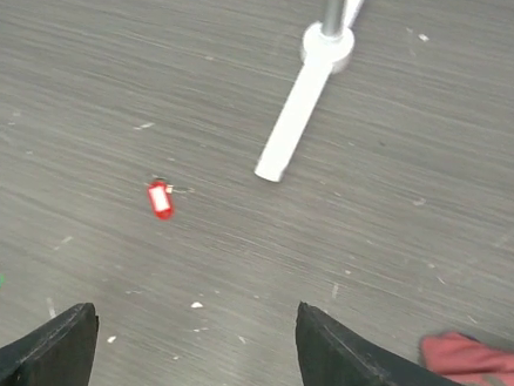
the red tag seen at (160, 198) side relative to gripper (left/right) ... Left
approach-axis distance from the gripper tips to the red tag seen at (160, 198) ... 0.333 m
